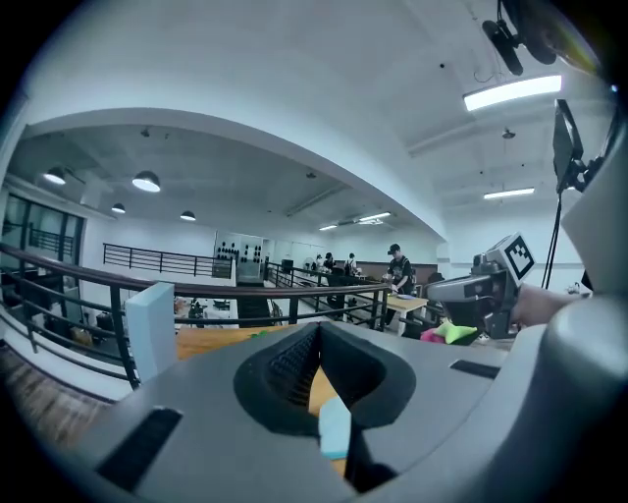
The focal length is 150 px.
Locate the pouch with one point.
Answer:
[334, 427]

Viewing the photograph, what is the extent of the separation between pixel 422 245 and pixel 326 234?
139.48 inches

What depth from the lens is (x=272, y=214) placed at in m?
5.637

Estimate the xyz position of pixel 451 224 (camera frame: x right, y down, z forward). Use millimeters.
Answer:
(3989, -721, 3383)

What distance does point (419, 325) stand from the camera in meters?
1.189

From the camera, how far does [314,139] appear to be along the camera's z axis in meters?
1.160

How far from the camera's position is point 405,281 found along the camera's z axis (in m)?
2.342

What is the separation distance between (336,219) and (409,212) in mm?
3646

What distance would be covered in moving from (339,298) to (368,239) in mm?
3494

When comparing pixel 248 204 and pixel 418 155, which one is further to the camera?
pixel 248 204

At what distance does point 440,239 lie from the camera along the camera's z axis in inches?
133.68

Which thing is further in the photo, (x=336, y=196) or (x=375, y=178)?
(x=336, y=196)

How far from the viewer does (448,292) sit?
0.164m

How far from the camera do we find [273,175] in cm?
353.5

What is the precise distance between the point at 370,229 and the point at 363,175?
14.019 feet

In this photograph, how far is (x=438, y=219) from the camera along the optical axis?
3078 millimetres

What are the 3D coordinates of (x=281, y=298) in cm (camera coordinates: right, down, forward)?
(-25.2, 36.2, 104.6)

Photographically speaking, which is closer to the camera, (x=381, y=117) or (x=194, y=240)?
(x=381, y=117)
